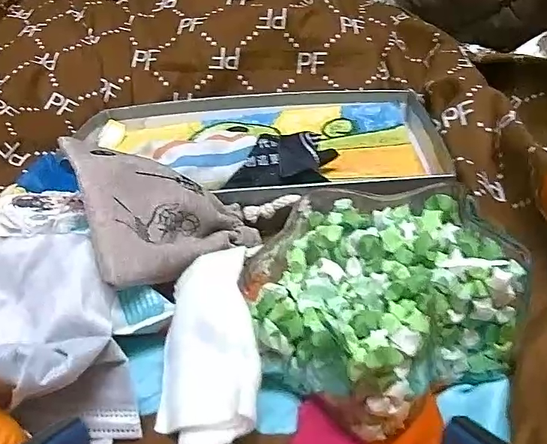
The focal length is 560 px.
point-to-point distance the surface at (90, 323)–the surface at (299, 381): 113 mm
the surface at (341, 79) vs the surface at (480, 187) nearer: the surface at (480, 187)
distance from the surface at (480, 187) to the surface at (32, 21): 659 mm
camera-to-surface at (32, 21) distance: 741 mm
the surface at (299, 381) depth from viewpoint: 281 mm
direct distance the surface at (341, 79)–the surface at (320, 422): 503 mm
